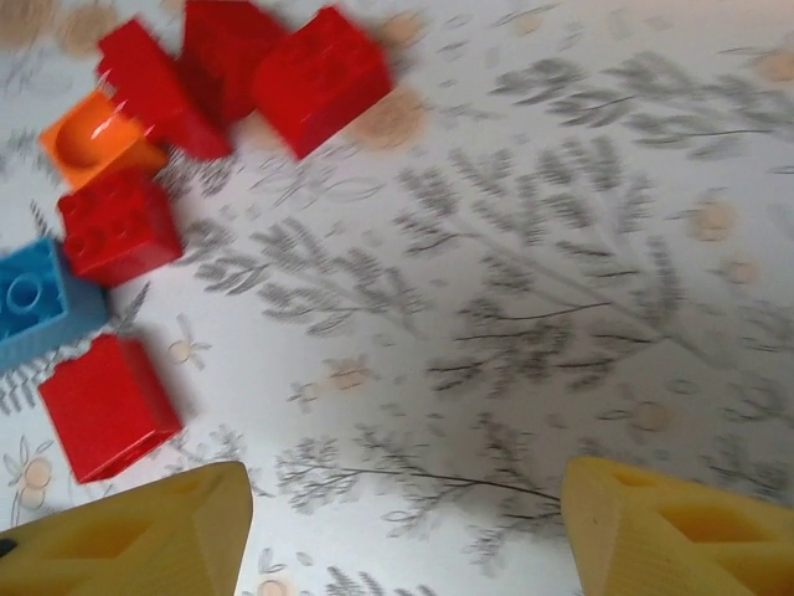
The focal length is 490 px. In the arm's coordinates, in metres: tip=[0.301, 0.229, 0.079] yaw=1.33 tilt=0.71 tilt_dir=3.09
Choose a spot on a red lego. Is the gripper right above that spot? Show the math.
Red lego: at (326, 73)
Where the gripper would land: (436, 460)
Offset right in the image ≈ -0.031 m
Offset up in the image ≈ 0.128 m
Image right, in the arm's axes = (cos(yaw), sin(yaw)) = (cos(1.33), sin(1.33)) = (0.238, 0.971)
Image up, in the arm's axes = (-sin(yaw), cos(yaw)) = (-0.971, 0.238)
Move = offset right · image right + offset up · image up = -0.031 · (0.238, 0.971) + 0.128 · (-0.971, 0.238) = (-0.132, 0.000) m
Target = tip + move = (0.301, 0.229) + (-0.132, 0.000) = (0.169, 0.229) m
Distance to move = √((-0.132)² + 0.000²) = 0.132 m
Lined up (within 0.02 m)? 0.132 ≥ 0.02, so no
